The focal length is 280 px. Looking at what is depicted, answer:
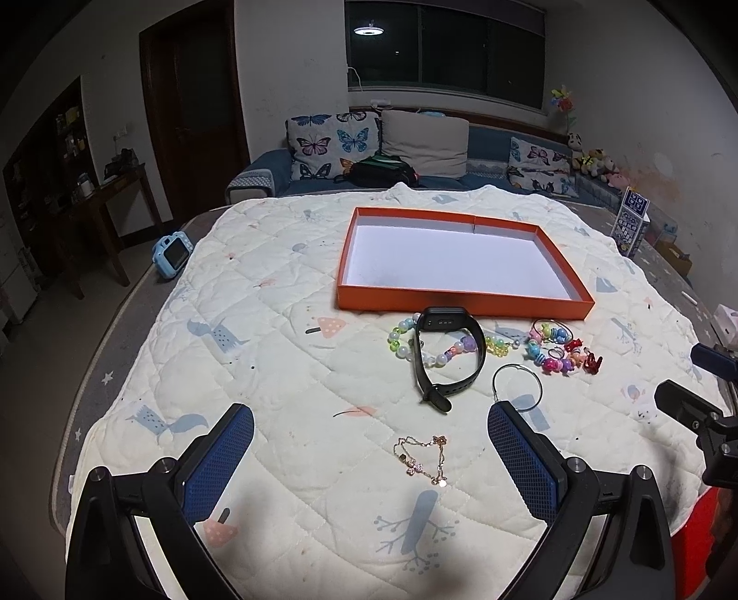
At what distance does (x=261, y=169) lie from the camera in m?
1.277

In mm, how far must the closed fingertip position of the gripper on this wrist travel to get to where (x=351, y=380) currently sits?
104

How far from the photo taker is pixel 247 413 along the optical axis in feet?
0.340

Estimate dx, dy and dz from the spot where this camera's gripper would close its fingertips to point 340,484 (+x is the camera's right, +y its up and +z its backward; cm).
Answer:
(-2.0, -7.7, -4.0)

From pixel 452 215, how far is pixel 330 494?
1.290 feet

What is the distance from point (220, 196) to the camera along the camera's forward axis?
6.532 ft

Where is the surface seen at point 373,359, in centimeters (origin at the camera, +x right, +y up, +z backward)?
(0.3, -3.4, -24.6)

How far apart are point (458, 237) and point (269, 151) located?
2019 millimetres

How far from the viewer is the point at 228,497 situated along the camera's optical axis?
0.158 m

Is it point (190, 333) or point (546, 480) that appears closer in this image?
point (546, 480)

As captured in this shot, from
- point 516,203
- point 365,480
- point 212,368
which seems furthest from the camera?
point 516,203

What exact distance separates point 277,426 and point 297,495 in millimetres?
57

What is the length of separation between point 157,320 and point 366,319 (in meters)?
0.270

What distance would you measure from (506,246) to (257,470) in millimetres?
421

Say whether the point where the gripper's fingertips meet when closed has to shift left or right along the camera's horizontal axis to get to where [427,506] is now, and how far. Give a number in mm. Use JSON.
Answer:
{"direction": "right", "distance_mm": 39}

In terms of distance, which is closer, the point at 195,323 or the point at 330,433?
the point at 330,433

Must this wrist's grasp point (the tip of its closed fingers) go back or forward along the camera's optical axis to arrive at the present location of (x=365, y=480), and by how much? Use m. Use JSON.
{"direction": "forward", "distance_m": 0.043}

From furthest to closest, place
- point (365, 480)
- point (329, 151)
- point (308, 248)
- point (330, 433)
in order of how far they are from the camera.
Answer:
point (329, 151) > point (308, 248) > point (330, 433) > point (365, 480)

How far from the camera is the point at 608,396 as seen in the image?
0.199m

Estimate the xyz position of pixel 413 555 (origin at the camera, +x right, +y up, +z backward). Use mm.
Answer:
(28, -148, -132)

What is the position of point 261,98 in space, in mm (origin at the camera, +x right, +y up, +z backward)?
(-782, 1615, -1468)

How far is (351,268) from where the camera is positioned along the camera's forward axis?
0.339m

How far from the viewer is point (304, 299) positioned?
30.3cm

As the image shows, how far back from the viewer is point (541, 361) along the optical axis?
23.1cm

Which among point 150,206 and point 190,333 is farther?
point 150,206

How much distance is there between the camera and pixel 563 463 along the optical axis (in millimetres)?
64

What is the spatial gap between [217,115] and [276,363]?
2338 millimetres
